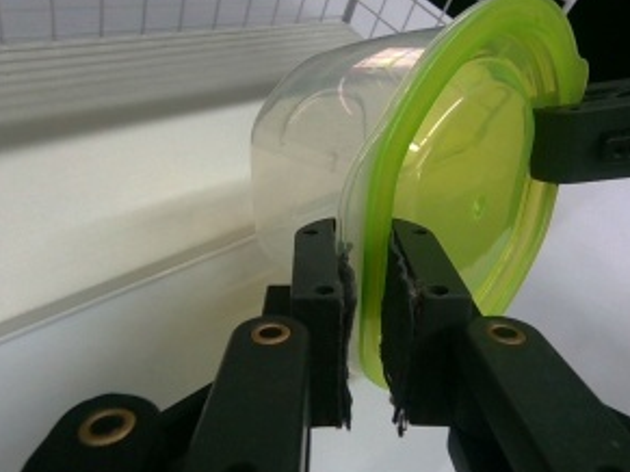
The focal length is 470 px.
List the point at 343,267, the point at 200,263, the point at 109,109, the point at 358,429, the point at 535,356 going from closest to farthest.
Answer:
the point at 535,356
the point at 343,267
the point at 358,429
the point at 200,263
the point at 109,109

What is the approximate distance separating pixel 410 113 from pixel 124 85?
0.21 m

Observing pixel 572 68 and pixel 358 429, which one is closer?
pixel 572 68

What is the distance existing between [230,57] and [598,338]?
0.928 ft

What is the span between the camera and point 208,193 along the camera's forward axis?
0.23 metres

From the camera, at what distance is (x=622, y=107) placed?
0.442 ft

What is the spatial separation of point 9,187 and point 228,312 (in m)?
0.10

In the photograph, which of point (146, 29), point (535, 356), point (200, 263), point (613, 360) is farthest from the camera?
point (146, 29)

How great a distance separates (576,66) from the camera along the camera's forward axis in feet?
0.45

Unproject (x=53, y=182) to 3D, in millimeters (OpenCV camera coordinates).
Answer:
(-111, -22, 198)

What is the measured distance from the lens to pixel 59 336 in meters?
0.17

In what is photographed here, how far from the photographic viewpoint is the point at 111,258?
0.609 ft

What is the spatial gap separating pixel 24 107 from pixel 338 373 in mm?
216

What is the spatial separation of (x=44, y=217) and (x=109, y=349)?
2.35 inches

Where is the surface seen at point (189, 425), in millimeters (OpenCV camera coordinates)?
(-17, 26, 65)

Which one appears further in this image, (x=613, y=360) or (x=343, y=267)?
(x=613, y=360)

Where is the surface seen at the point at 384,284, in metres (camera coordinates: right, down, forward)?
(0.015, 0.010, 0.099)

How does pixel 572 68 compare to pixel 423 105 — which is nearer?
pixel 423 105

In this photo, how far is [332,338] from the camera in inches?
3.06

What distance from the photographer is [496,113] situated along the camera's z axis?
13.2cm

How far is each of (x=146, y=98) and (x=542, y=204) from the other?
0.20 m

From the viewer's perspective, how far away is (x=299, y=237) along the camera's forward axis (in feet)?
0.34

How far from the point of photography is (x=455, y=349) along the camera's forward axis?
75 millimetres
